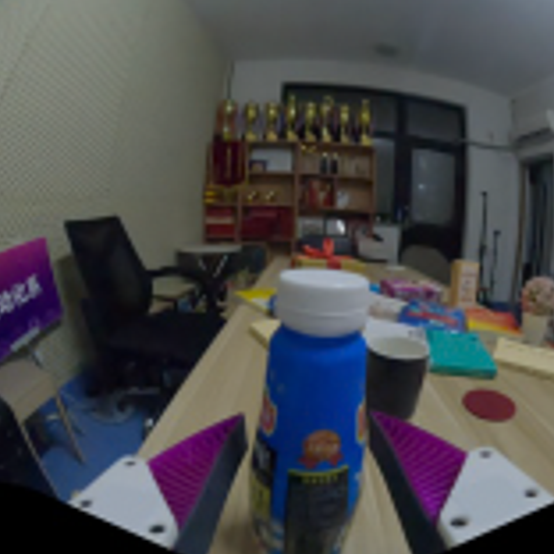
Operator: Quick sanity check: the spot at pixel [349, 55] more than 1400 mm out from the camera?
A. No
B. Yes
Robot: B. Yes
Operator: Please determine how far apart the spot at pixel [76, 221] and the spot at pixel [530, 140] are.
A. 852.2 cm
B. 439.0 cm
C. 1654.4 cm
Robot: B. 439.0 cm
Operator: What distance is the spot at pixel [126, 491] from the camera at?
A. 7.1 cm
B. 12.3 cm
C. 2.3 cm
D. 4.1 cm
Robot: A. 7.1 cm
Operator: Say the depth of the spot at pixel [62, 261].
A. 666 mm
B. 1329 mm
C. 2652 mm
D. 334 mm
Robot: B. 1329 mm
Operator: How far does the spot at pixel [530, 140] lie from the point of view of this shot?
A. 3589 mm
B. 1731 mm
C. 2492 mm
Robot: C. 2492 mm
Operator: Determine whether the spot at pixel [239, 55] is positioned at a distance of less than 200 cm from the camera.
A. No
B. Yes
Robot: A. No
